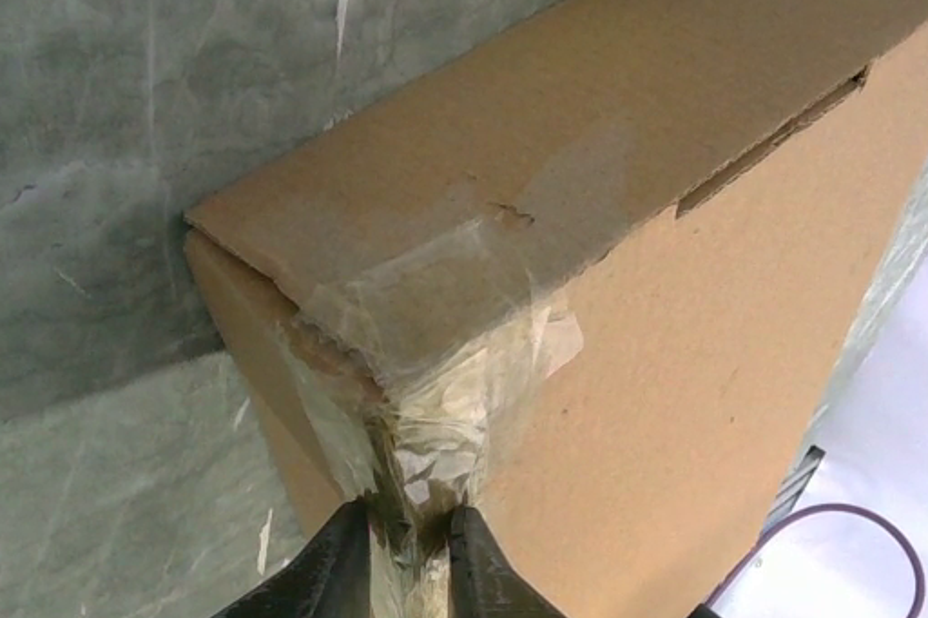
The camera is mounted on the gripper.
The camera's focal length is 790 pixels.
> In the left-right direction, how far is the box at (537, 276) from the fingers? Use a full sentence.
The left-right offset of the box at (537, 276) with respect to the end effector is 0.8 inches right.
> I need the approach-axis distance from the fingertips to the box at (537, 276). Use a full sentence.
The forward distance from the fingertips along the gripper's axis to the box at (537, 276) is 0.4 inches.
